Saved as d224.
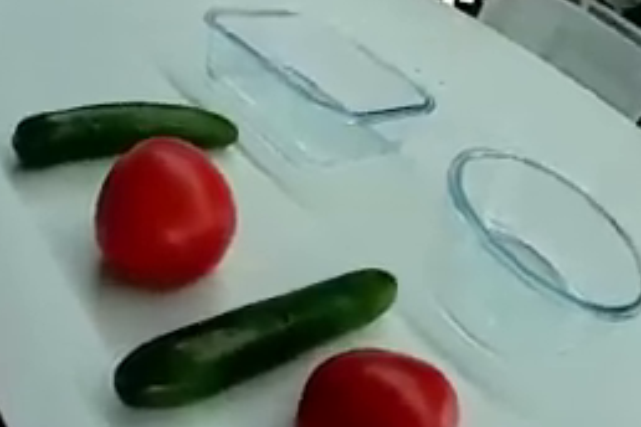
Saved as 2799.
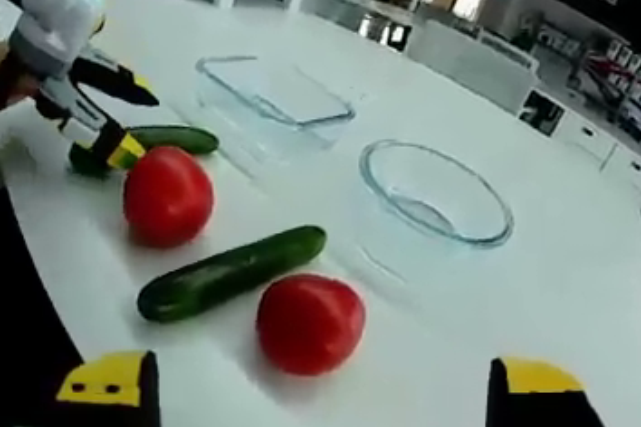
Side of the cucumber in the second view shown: left.
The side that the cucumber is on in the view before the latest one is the left.
